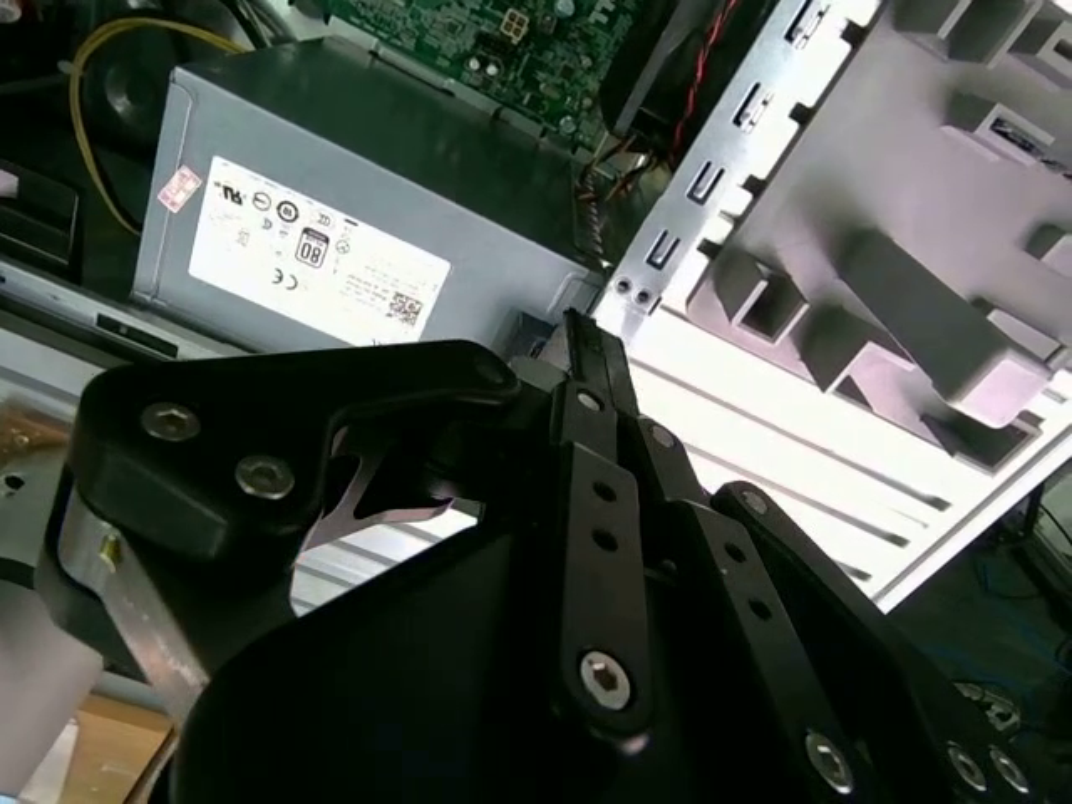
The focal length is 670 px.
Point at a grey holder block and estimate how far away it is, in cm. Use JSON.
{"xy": [977, 369], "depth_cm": 24.0}
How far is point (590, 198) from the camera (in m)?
0.267
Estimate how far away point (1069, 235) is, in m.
0.335
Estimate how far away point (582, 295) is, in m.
0.215
